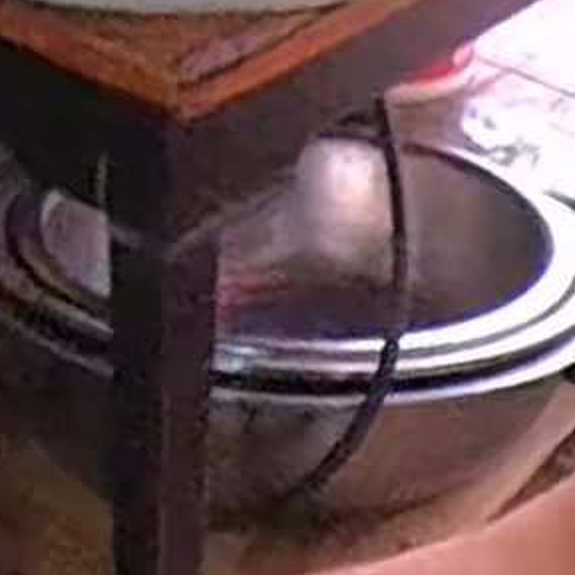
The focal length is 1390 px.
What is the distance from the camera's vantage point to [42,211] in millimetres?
1259

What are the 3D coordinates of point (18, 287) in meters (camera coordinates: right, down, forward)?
(-0.246, -0.001, 1.300)

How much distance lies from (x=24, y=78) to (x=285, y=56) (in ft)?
1.681

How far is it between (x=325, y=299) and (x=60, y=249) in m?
0.379

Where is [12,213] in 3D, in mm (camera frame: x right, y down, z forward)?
(-245, -67, 1263)

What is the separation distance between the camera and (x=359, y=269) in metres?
1.562

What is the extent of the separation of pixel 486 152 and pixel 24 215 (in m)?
0.566

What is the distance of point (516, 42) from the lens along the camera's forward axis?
6.064 ft

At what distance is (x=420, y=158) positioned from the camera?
1535mm

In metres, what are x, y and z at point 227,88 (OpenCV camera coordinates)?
(-0.030, -0.101, 0.700)

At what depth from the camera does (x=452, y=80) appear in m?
1.670

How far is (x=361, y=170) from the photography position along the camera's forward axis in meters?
1.513

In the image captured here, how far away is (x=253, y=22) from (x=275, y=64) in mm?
26

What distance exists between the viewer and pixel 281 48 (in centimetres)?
72.7

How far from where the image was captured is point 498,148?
158.1cm

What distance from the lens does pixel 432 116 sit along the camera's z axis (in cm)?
165.6

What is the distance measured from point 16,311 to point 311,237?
1.190 ft
